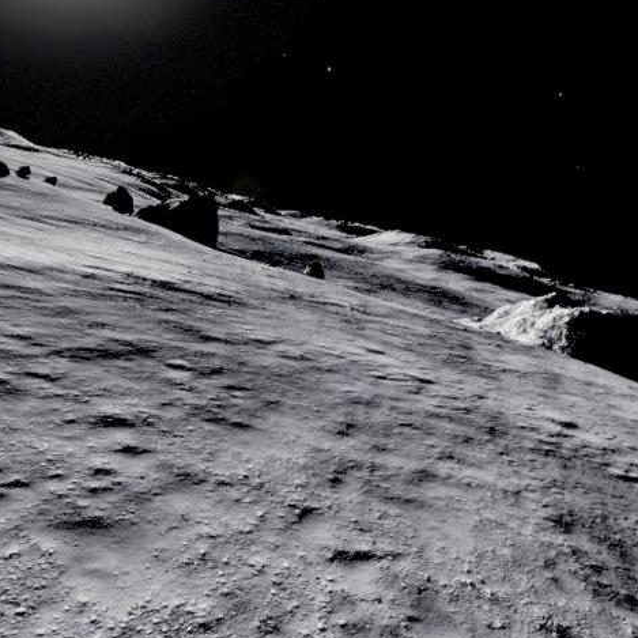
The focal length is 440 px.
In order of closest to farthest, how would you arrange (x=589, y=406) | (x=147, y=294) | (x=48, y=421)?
(x=48, y=421)
(x=147, y=294)
(x=589, y=406)

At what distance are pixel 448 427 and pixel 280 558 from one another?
334 inches

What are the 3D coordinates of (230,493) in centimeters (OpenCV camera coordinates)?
(-157, 299, 785)

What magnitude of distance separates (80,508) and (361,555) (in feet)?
14.3

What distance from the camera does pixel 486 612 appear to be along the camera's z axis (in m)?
7.13

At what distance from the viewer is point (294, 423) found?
11121mm

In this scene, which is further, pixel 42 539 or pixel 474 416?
pixel 474 416

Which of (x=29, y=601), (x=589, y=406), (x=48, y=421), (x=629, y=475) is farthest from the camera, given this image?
(x=589, y=406)

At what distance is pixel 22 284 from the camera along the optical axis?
590 inches

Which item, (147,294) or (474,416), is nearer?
(474,416)

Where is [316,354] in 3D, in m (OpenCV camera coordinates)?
(-0.17, 1.32, 17.40)

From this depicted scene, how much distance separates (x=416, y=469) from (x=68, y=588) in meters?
7.57

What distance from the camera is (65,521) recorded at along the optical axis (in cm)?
615

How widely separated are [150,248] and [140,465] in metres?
26.0

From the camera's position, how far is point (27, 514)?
6.05 metres

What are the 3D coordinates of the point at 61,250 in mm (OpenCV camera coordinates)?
(-13642, -3616, 21947)

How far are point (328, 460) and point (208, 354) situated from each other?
5.80 metres

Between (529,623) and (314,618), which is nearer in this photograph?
(314,618)

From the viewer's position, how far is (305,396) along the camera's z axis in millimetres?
12995

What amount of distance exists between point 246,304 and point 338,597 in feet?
56.1

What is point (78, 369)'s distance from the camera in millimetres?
10367

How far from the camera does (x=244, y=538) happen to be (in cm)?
696

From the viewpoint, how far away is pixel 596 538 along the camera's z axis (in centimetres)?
1032
